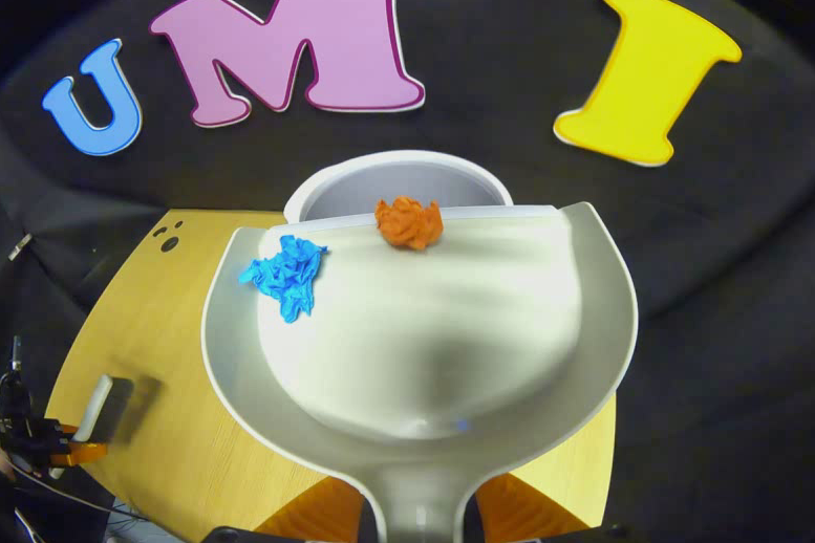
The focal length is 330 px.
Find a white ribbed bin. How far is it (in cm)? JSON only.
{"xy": [343, 181], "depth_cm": 36.6}
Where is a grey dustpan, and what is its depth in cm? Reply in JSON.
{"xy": [437, 346], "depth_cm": 15.6}
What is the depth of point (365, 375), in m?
0.153
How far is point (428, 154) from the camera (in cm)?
37.7
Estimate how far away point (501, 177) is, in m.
0.411
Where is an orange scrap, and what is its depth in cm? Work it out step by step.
Pixel: (408, 222)
Edges: (377, 223), (443, 223)
Apparent span = 443 - 377 = 66 px
Physical span ≈ 3.5 cm
Distance = focal length × physical span / apparent span = 330 × 3.5 / 66 = 17.5 cm
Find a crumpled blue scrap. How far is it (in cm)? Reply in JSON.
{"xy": [285, 275], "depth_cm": 16.5}
